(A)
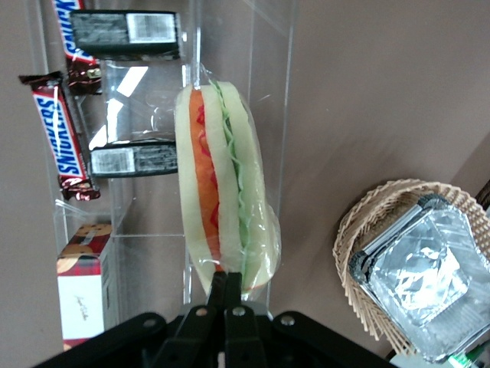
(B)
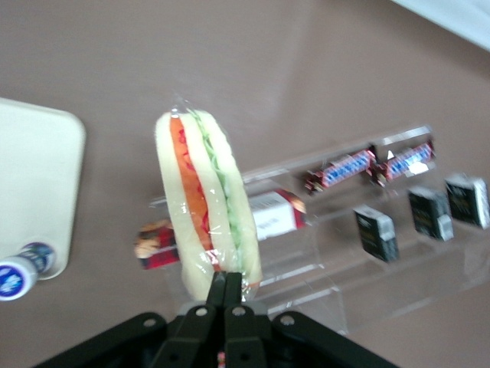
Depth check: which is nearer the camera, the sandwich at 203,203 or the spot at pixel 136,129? sandwich at 203,203
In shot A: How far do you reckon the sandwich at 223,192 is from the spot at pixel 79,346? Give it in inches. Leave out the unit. 4.1
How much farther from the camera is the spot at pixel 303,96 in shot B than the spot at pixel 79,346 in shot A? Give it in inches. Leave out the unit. 16.7
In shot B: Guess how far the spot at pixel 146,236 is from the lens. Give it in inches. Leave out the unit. 16.1
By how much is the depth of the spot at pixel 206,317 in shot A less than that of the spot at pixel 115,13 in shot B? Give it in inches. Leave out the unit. 13.1
